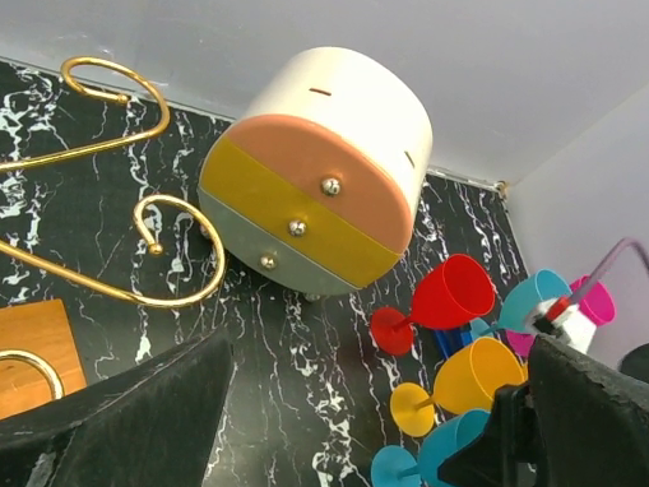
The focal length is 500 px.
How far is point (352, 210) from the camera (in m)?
0.515
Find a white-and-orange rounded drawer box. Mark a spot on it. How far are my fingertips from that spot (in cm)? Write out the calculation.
Where the fingertips would meet: at (377, 341), depth ≈ 14.9 cm
White-and-orange rounded drawer box: at (311, 181), depth ≈ 50.0 cm
Forward = object depth − fingertip depth = 50.0 − 14.9 = 35.1 cm
Right of the fingertips ≈ -7.0 cm
Down from the fingertips ≈ -11.5 cm
Total distance = √(forward² + right² + down²) = √(35.1² + (-7.0)² + (-11.5)²) = 37.6 cm
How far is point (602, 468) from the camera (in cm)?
9.8
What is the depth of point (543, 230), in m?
1.051
